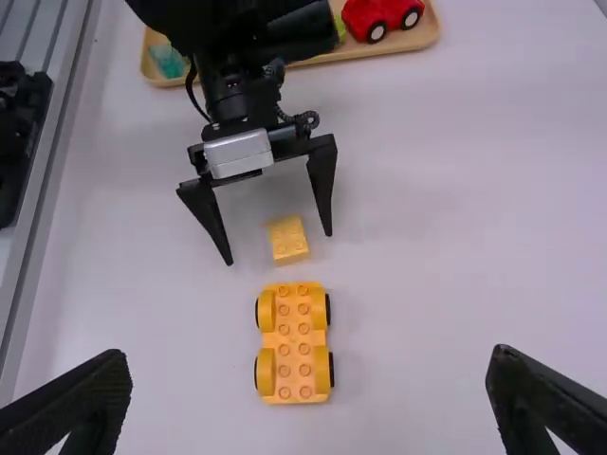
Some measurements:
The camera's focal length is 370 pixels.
Q1. from the fingertips, is the yellow block @ (287,234) under 0.34 m away
(Y/N)
A1. Y

